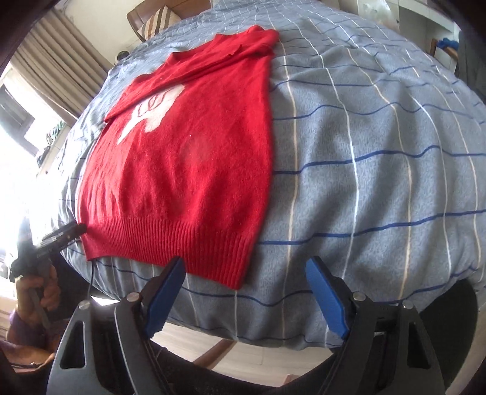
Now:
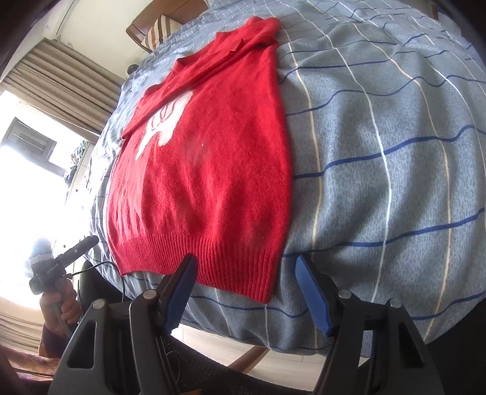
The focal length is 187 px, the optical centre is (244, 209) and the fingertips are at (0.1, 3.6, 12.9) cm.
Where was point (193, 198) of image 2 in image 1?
[175, 184]
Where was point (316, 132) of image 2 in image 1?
[297, 136]
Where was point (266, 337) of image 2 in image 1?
[235, 327]
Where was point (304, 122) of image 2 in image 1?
[288, 127]
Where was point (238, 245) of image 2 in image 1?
[215, 230]
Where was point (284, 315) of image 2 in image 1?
[255, 302]
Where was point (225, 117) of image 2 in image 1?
[215, 113]
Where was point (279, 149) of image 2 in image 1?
[263, 147]
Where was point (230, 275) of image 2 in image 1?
[205, 260]
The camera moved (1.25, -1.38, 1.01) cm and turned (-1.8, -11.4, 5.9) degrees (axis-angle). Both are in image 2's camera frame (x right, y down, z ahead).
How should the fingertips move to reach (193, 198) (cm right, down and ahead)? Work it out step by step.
Same point in image 1: (175, 184)
Lens distortion: too large to triangulate
Estimated depth ≈ 16.2 cm
Right of the camera ≈ -4.6 cm
Down from the camera ≈ -1.0 cm
From the fingertips = (right, down, depth) - fingertips = (-4.6, -1.0, 16.2) - (0.1, 3.6, 12.9) = (-4.7, -4.6, 3.3) cm
Between the fingers? no
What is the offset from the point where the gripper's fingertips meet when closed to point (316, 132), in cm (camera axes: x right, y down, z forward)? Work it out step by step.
Same point in image 1: (297, 136)
Lens distortion: too large to triangulate
Estimated depth ≈ 11.1 cm
Right of the camera ≈ 4.8 cm
Down from the camera ≈ -5.2 cm
From the fingertips = (right, down, depth) - fingertips = (4.8, -5.2, 11.1) - (0.1, 3.6, 12.9) = (4.7, -8.8, -1.8) cm
Between the fingers? no
